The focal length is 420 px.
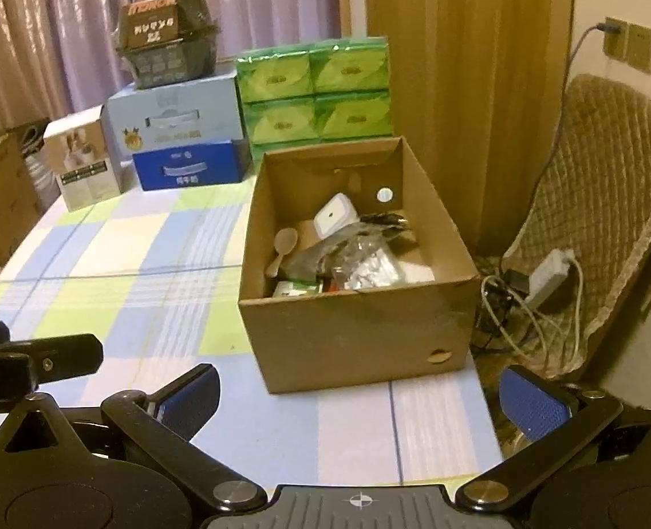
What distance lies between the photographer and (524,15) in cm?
78.7

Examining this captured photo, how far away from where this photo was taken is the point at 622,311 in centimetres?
76.8

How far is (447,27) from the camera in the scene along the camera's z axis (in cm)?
81.5

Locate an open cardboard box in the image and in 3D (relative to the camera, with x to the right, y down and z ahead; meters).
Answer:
[356, 334], at (0.028, 0.063, 0.384)

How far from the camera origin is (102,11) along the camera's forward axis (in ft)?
4.565

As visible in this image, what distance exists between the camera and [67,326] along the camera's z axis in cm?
54.8

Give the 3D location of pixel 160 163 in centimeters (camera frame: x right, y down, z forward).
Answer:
(-33.7, -20.3, 80.9)

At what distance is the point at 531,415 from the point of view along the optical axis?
0.100 m

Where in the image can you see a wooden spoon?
[284,245]

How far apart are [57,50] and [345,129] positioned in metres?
1.585

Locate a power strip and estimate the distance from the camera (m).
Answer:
[548,273], 0.834 m

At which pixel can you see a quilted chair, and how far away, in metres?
(614, 213), 0.681 metres

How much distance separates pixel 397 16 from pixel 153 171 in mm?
607

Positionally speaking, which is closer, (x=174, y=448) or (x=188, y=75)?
(x=174, y=448)

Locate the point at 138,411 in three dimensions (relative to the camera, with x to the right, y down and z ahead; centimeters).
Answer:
(-4.0, 3.0, 8.0)

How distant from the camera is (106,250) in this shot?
694 mm

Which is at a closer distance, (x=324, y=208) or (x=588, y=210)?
(x=324, y=208)

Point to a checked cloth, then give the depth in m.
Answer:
(133, 271), 0.639 m

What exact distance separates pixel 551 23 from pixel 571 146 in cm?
31.0

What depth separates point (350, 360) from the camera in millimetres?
405

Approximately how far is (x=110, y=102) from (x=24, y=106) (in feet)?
4.816
